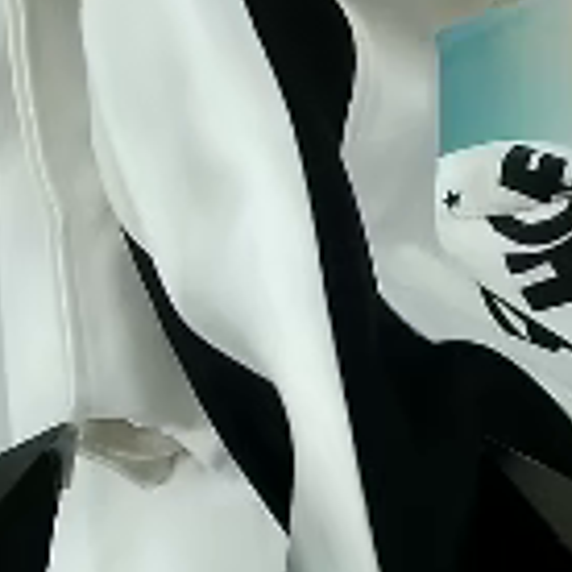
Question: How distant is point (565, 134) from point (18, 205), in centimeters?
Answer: 35.7

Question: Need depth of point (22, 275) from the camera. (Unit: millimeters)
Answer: 570

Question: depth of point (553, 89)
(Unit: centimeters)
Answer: 41.6

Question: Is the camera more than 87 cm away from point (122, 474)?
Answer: No

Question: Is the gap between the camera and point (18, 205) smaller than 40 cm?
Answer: No

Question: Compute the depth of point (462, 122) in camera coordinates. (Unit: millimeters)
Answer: 426

